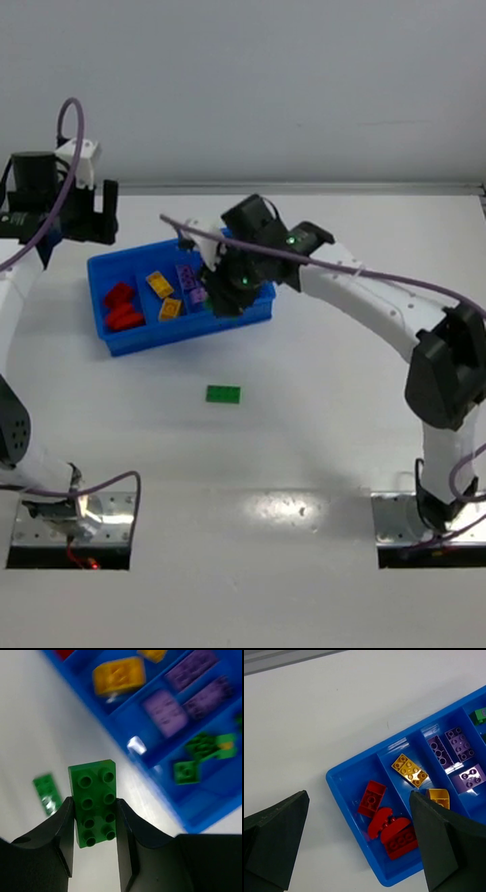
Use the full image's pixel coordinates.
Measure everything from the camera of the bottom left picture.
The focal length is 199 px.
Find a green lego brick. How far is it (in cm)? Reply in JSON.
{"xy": [92, 783], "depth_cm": 12.4}
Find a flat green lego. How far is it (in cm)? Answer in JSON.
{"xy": [47, 793], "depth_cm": 31.1}
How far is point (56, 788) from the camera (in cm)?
31.1
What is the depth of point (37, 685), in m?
0.29
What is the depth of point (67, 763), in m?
0.31
